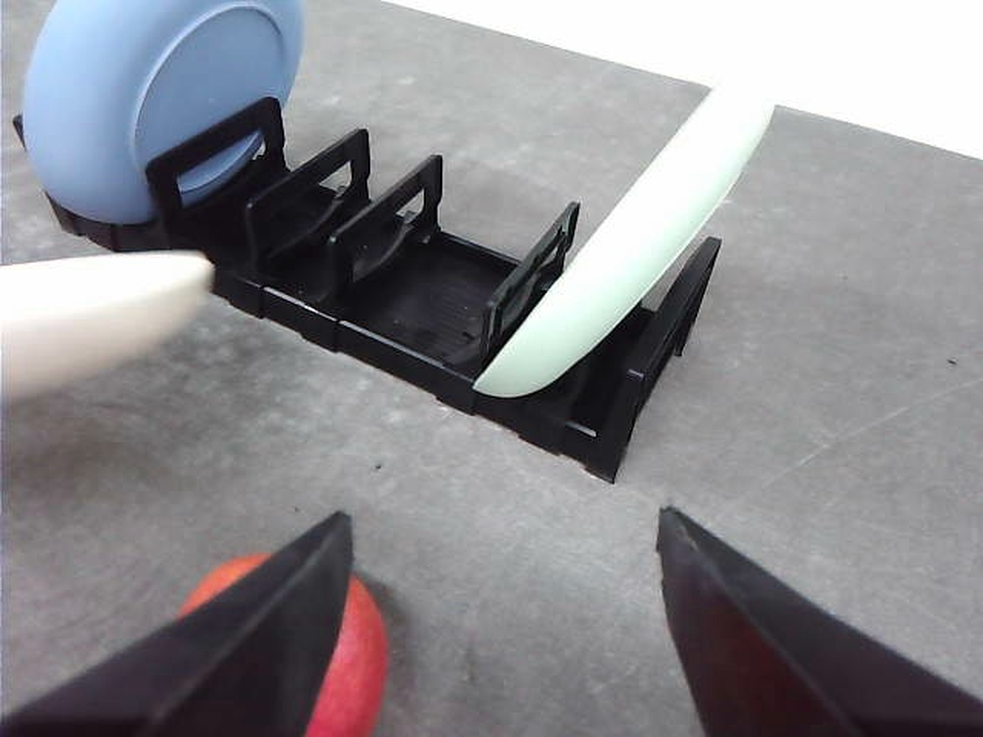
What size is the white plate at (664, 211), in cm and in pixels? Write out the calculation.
Physical size ≈ 14.8 cm
Edges: (513, 396), (755, 98)
Size in pixels = √((755 - 513)² + (396 - 98)²) = 384 px
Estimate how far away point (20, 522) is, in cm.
31.6
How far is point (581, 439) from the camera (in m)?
0.349
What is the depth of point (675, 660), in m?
0.292
